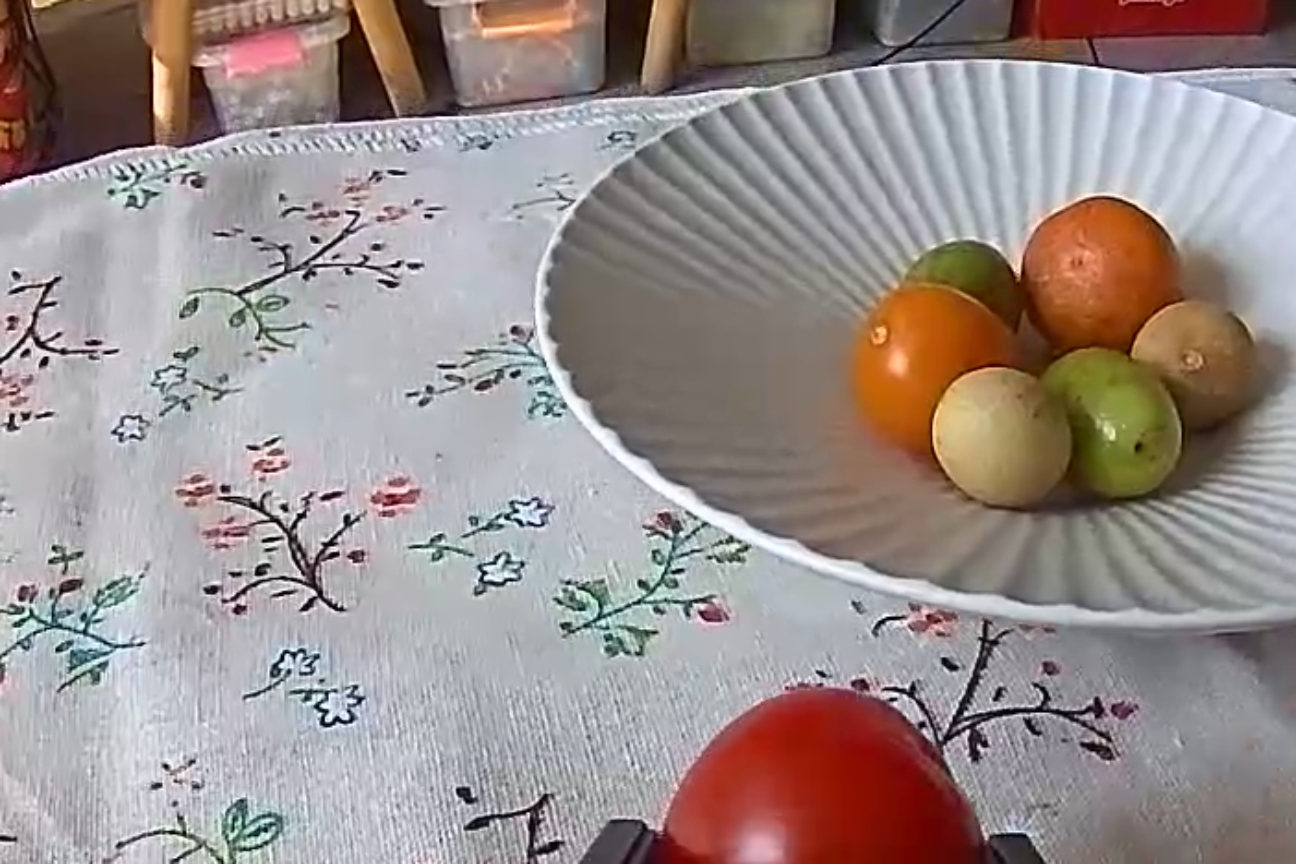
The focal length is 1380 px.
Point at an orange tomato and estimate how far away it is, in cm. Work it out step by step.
Pixel: (924, 335)
Edge pixels: (867, 420), (977, 300)
Span in pixels = √((977 - 867)² + (420 - 300)²) = 163 px
Actual span ≈ 3.2 cm
Distance from the camera = focal length · actual span / span in pixels = 1380 · 3.2 / 163 = 27.1 cm
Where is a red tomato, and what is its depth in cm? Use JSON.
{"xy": [820, 842], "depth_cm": 13.6}
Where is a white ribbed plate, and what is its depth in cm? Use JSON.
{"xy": [719, 266], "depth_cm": 29.2}
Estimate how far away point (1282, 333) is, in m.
0.295
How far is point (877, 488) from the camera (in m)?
0.247
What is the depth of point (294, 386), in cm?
30.0
